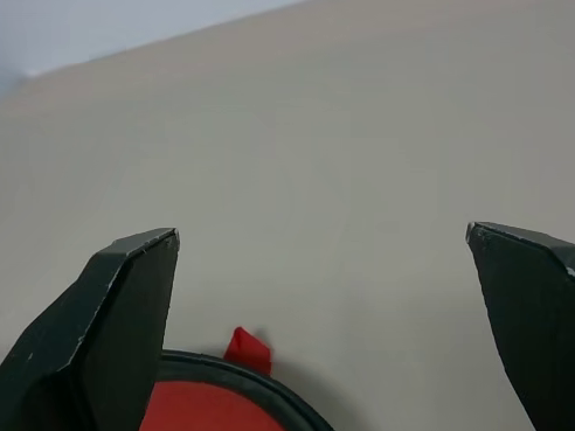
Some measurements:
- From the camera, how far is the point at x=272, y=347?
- 9 in
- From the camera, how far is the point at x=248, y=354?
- 8 in
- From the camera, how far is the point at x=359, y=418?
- 7 in
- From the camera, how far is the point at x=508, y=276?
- 3 in
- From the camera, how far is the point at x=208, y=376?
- 8 in
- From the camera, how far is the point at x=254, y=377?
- 7 in
